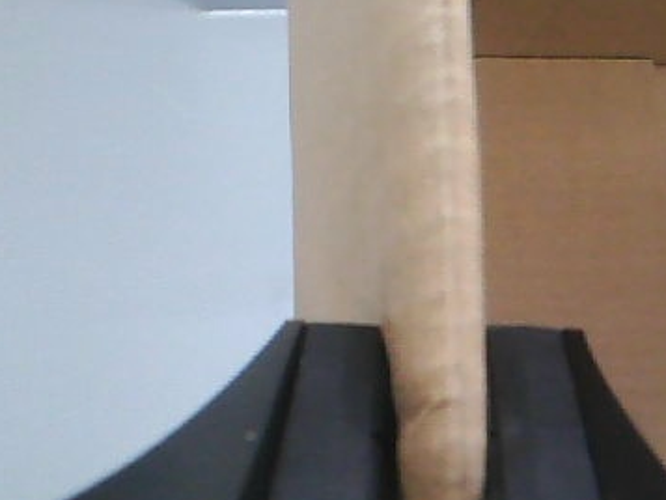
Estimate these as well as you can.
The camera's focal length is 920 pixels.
Checking: how far is the spot at (x=83, y=416) from my camera right now? Reply in plain English. Answer: The camera is 52.4 in from the spot at (x=83, y=416).
Who's closer to the camera, the spot at (x=603, y=105) or the box wall at (x=428, y=62)? Reply in plain English. Answer: The box wall at (x=428, y=62) is closest.
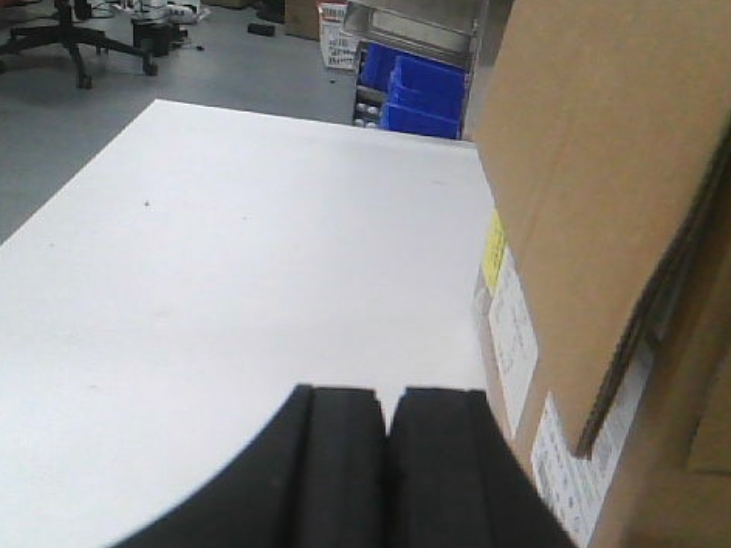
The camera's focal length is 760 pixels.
Checking: how far is the spot at (x=730, y=350) from my camera right now? Reply in plain English. Answer: The camera is 6.8 in from the spot at (x=730, y=350).
Who's closer to the camera, the spot at (x=375, y=160) or the white worktop at (x=191, y=282)? Reply in plain English. Answer: The white worktop at (x=191, y=282) is closest.
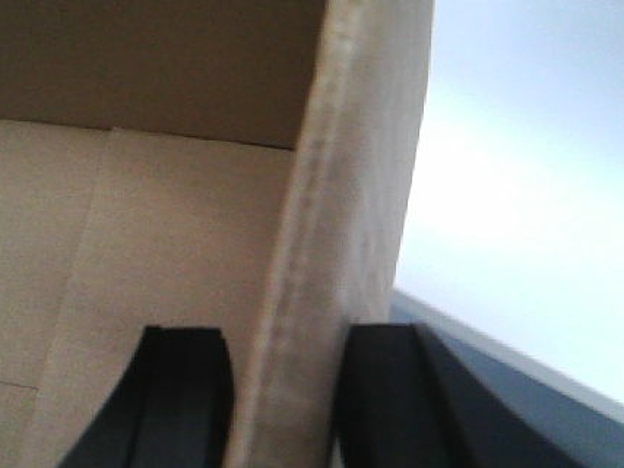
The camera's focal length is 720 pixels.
Checking: how far is the white table at (x=572, y=170) from my camera right now? Reply in plain English. Answer: The camera is 23.1 in from the white table at (x=572, y=170).
Who's closer to the camera, the spot at (x=577, y=28) or the spot at (x=22, y=110)? Reply in plain English. Answer: The spot at (x=22, y=110) is closest.
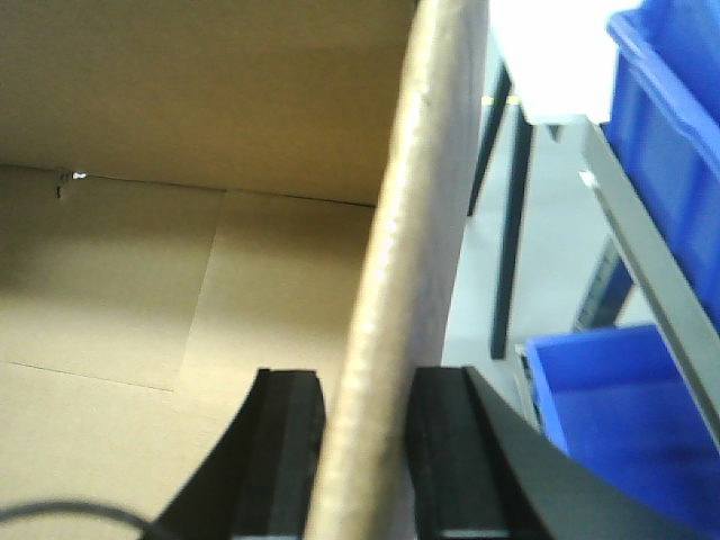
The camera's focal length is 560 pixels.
Checking: how far is the spot at (x=233, y=424) from my camera right now? Reply in plain English. Answer: The camera is 3.6 in from the spot at (x=233, y=424).
Who's closer to the camera, the spot at (x=441, y=192) or the spot at (x=15, y=489)? Reply in plain English. Answer: The spot at (x=441, y=192) is closest.
